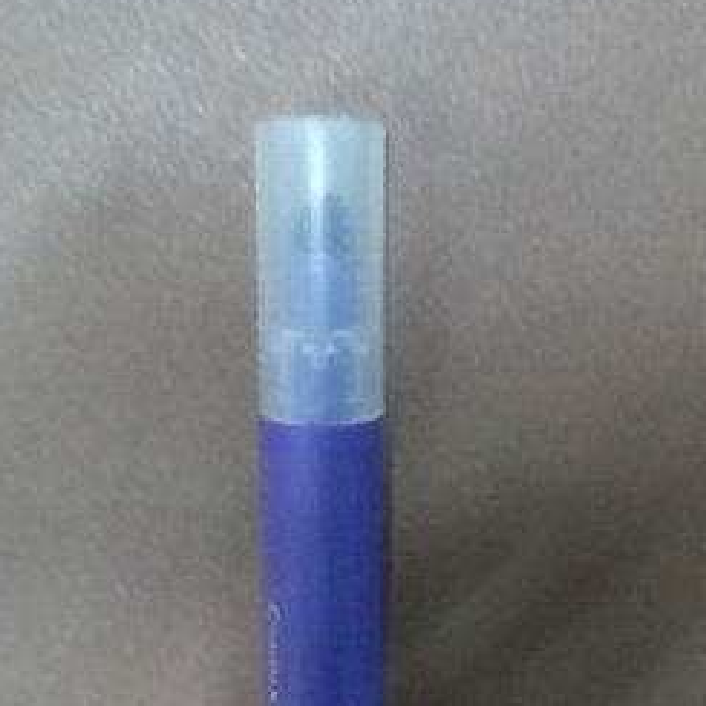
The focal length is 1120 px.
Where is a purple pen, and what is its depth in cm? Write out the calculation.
Position in the image: (315, 162)
Endpoints: (266, 618), (384, 618)
Size in the image = 384 - 266 = 118 px
Physical size: about 1.4 cm
Depth = focal length * physical size / size in the image = 1120 * 1.4 / 118 = 13.3 cm
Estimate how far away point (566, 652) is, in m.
0.15
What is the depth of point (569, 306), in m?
0.14
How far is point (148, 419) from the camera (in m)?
0.14
